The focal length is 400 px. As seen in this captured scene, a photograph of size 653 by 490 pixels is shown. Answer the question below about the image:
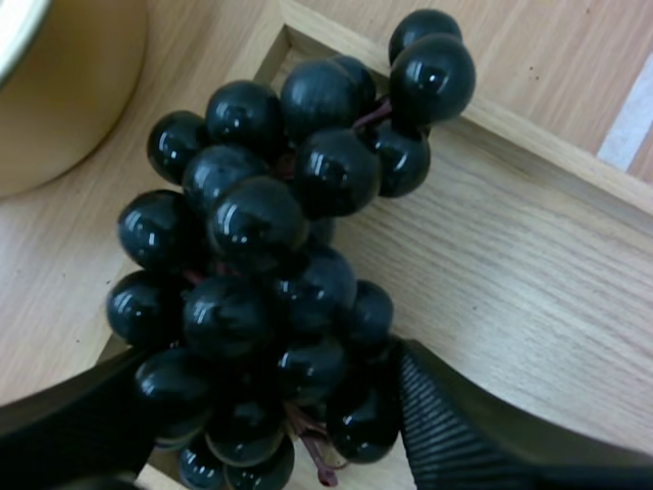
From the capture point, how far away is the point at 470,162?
0.447ft

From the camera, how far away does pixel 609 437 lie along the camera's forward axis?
5.22 inches

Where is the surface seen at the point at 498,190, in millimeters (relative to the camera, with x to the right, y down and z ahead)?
(58, -20, 136)

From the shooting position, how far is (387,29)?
0.149m

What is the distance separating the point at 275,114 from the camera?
0.318 feet

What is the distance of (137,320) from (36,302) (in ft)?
0.300

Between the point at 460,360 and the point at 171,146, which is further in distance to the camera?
the point at 460,360

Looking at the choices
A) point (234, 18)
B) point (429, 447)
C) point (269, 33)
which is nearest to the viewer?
point (429, 447)

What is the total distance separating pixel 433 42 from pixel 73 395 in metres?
0.102

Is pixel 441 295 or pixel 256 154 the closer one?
pixel 256 154

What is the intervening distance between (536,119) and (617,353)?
87 mm

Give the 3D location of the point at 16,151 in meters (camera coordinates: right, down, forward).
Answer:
(-0.096, -0.030, 0.120)

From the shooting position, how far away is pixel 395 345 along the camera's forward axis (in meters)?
0.115

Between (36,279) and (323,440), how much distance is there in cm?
12.8

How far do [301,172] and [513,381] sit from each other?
10.5 cm

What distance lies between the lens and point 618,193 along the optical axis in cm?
12.0

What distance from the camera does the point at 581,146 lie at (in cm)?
14.4

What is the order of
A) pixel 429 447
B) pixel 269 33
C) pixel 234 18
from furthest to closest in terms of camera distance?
pixel 234 18
pixel 269 33
pixel 429 447

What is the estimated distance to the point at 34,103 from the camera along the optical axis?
0.108 m

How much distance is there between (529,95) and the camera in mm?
145

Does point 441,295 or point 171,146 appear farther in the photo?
point 441,295

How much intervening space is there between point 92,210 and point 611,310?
194mm

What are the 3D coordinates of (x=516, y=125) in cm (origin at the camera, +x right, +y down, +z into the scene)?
(5.8, -3.8, 12.2)
